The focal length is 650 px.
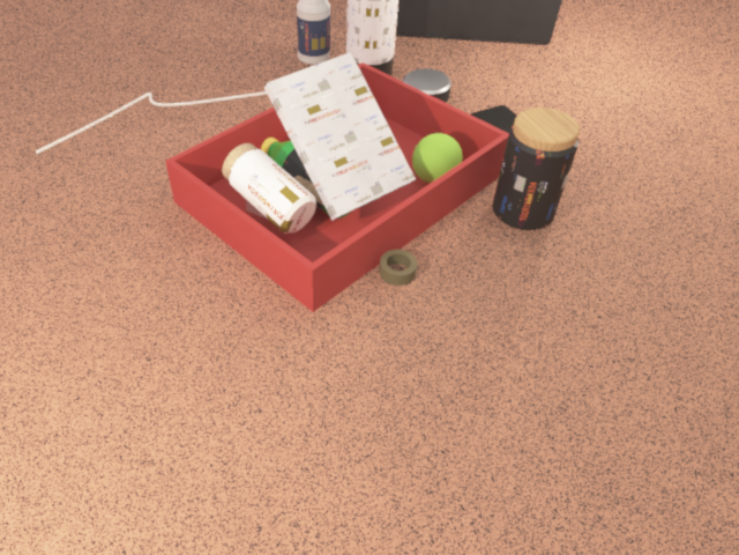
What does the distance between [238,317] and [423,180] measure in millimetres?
373

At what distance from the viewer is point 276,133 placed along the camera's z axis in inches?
40.43

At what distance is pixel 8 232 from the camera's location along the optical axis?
0.889 m

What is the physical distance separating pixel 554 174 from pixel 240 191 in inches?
16.28

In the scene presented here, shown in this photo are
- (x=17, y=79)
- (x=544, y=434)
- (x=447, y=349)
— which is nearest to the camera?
(x=544, y=434)

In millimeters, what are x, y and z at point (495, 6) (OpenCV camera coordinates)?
(242, -520, 1275)

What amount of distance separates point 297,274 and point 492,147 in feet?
1.170

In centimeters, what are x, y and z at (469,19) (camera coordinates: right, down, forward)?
(19.5, -50.7, 129.9)

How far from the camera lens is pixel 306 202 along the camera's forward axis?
33.20 inches

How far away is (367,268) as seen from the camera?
862 millimetres

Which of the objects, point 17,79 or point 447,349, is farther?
point 17,79

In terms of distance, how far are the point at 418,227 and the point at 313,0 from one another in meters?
0.532

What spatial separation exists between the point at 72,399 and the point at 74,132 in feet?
1.754

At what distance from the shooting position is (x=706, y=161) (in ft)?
3.530

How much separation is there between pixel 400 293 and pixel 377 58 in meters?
0.522

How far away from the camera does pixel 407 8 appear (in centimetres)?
129.1

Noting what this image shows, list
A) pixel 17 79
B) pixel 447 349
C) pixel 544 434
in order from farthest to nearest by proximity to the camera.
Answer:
pixel 17 79 > pixel 447 349 > pixel 544 434

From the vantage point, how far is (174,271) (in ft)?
2.799

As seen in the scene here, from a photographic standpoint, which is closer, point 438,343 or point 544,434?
point 544,434

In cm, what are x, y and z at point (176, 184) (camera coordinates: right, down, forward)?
(-27.5, -13.2, 91.2)

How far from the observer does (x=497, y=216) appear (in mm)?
949

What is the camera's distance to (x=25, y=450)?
26.11 inches
